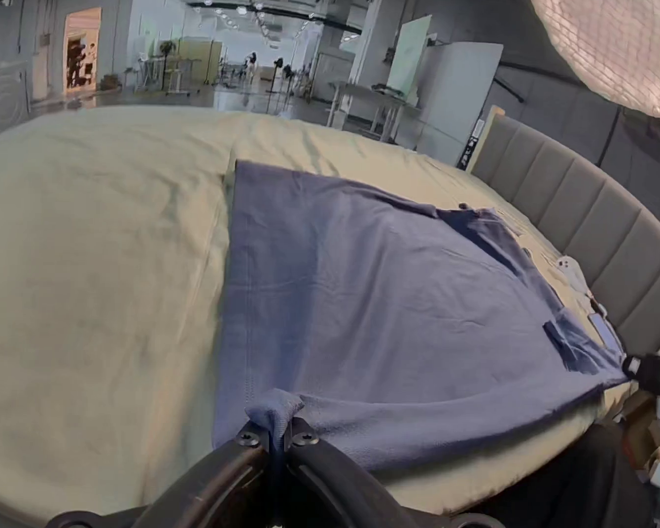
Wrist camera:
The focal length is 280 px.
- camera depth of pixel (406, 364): 8.3 inches
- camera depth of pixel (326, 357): 7.4 inches
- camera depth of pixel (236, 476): 2.3 inches
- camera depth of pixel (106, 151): 14.9 inches
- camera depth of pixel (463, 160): 105.4 inches
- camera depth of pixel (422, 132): 136.1 inches
